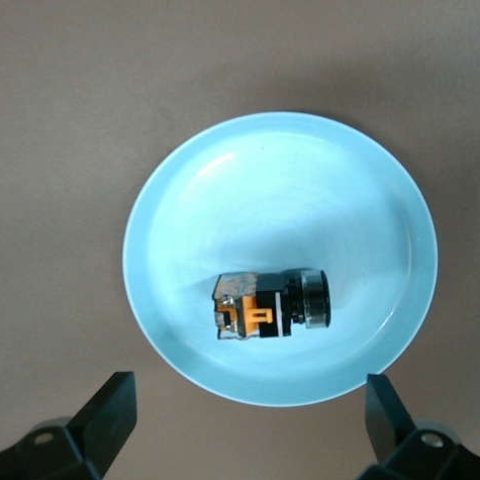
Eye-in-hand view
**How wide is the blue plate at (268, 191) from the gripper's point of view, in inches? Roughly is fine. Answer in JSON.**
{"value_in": 7}

